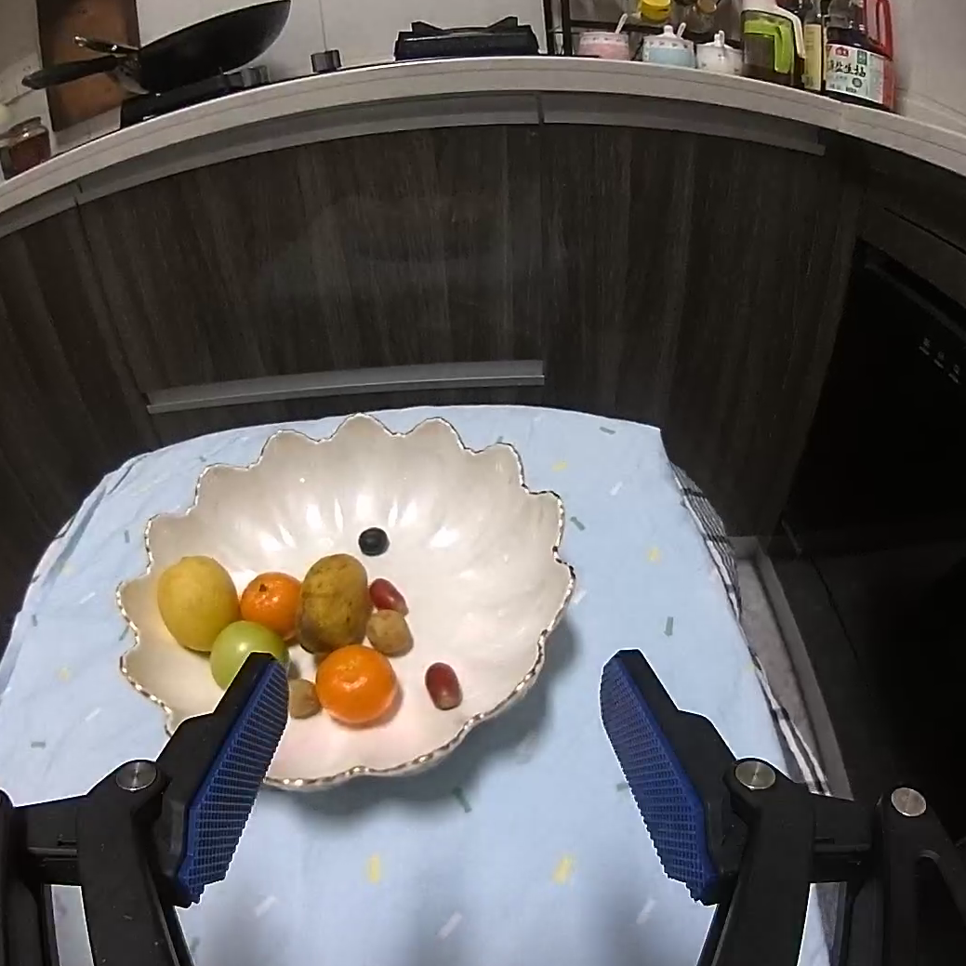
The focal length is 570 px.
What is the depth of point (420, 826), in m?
0.271
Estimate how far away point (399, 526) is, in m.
0.426
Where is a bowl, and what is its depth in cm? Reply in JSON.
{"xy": [483, 579], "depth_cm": 38.0}
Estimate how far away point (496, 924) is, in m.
0.227
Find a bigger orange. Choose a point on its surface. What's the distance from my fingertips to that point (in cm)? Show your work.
Where the fingertips would meet: pixel (449, 668), depth ≈ 12.9 cm
Bigger orange: pixel (354, 680), depth ≈ 30.0 cm
Forward = object depth - fingertip depth = 30.0 - 12.9 = 17.1 cm
Right of the fingertips ≈ -5.0 cm
Down from the fingertips ≈ 5.6 cm
Total distance = √(forward² + right² + down²) = √(17.1² + (-5.0)² + 5.6²) = 18.7 cm
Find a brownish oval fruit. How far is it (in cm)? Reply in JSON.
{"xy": [443, 683], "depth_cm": 31.4}
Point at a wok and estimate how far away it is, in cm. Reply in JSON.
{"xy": [226, 42], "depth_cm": 59.5}
